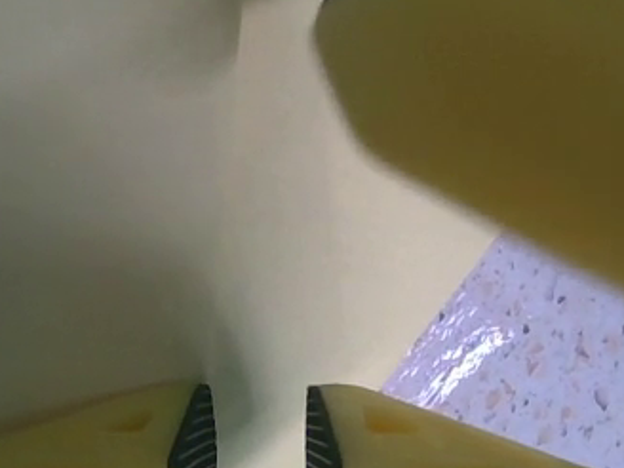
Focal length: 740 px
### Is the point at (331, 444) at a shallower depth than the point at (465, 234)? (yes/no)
Yes

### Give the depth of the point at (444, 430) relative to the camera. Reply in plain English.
Looks like 79 mm.

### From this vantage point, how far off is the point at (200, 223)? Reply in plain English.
Roughly 90 mm.

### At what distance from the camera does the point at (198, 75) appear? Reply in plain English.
The point at (198, 75) sits about 85 mm away.

